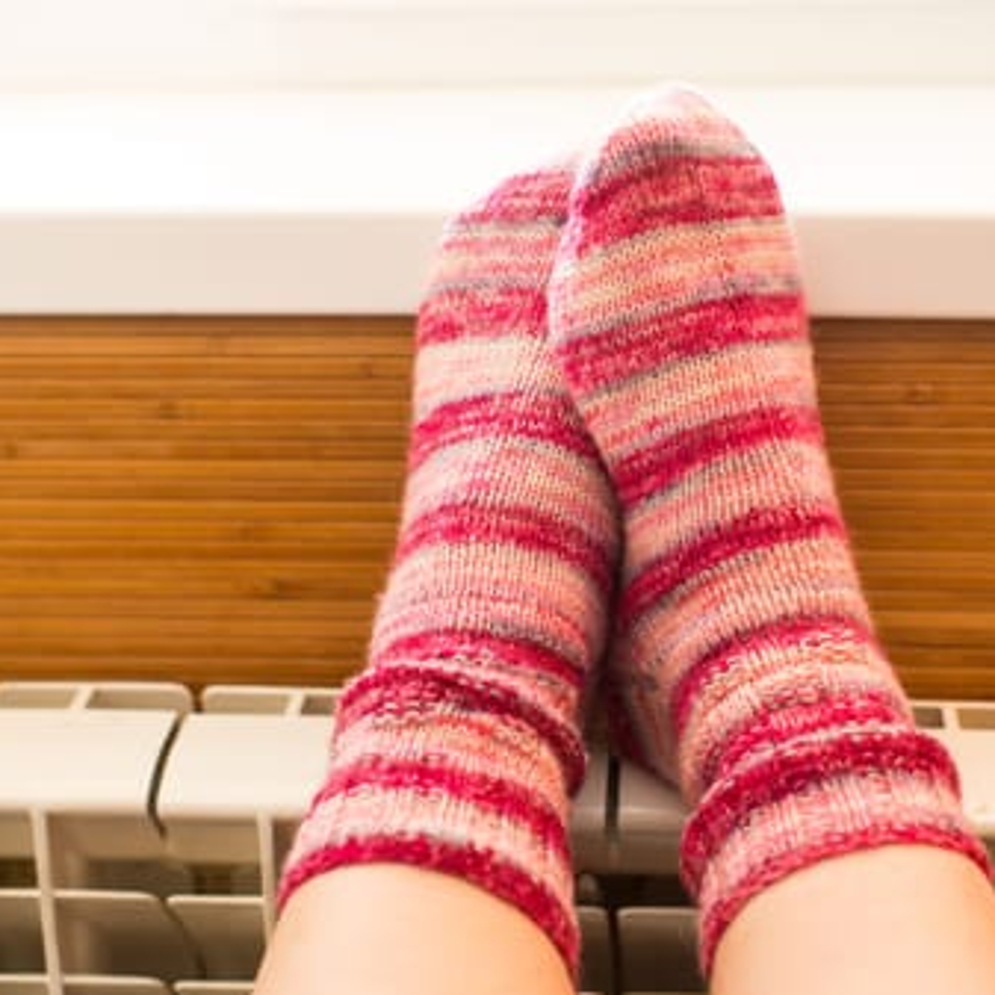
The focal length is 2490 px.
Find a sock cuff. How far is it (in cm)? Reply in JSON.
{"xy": [819, 819], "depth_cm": 76.9}
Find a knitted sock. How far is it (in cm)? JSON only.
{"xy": [730, 518], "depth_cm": 89.5}
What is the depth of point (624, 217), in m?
0.903
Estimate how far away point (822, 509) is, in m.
0.876
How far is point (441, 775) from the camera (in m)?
0.780
